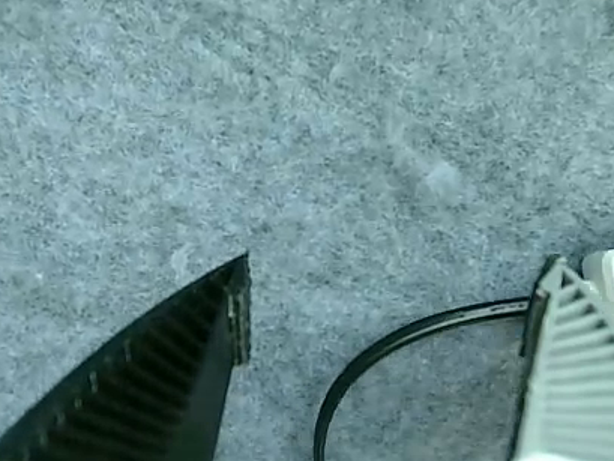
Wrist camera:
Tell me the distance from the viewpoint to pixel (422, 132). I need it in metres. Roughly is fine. 0.19m
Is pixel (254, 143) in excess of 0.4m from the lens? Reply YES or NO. NO
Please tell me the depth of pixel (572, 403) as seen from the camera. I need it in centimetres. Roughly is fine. 9cm
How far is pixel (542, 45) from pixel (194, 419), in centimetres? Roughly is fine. 14cm
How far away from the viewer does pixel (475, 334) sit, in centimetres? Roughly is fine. 21cm
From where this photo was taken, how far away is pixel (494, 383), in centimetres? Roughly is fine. 22cm
